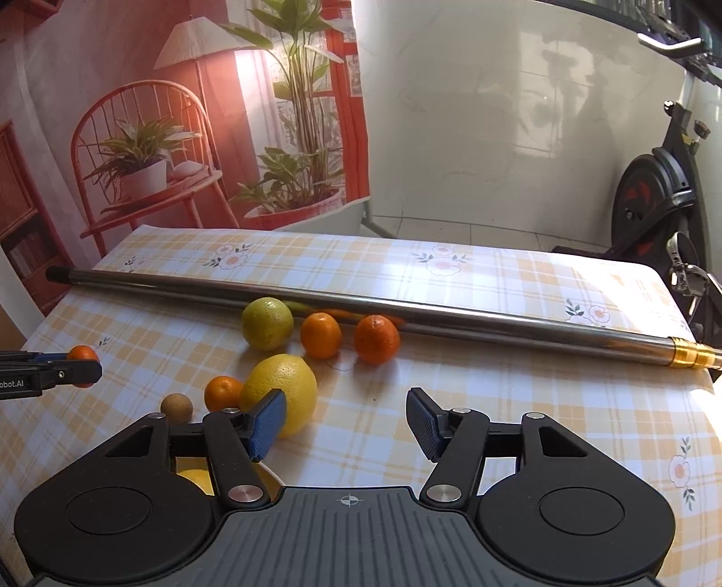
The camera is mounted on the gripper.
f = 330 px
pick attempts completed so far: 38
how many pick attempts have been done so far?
38 pick attempts

Quick one: depth of point (503, 359), in cm? Just the number.
27.0

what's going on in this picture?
a robot gripper hovers over a table with several round fruits and a long metal pole, with an exercise bike and a mural of a red chair and plants behind it.

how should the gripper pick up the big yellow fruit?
open wide, close gently around its middle and squeeze just enough that it doesn't slip or bruise.

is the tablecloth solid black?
no, it's a pale checked cloth with a flower pattern.

Which object lies further away from the lens, the long metal pole at (406, 311) or the large yellow citrus at (295, 380)?
long metal pole

